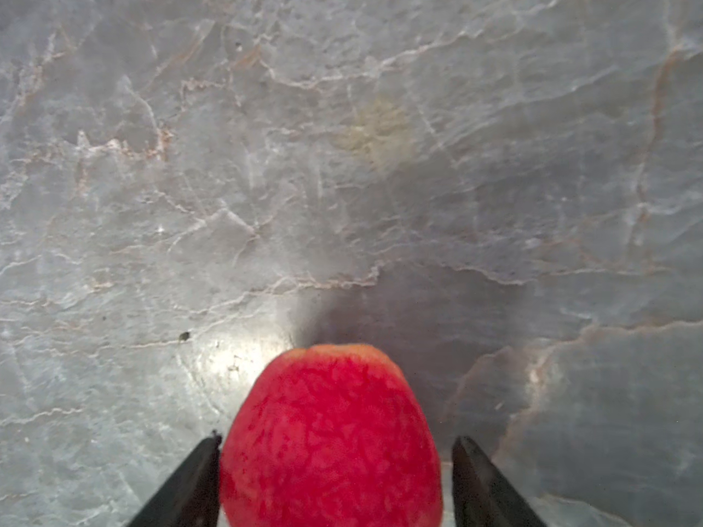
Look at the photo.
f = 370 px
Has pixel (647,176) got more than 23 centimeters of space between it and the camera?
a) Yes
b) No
b
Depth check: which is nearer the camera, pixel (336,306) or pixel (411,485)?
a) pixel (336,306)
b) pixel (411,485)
b
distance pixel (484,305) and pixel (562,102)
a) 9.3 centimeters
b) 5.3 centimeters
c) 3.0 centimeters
b
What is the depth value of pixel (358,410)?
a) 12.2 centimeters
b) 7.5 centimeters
b
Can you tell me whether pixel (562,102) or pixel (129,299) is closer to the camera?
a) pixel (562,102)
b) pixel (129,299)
a
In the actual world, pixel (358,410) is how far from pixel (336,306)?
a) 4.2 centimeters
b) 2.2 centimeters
a
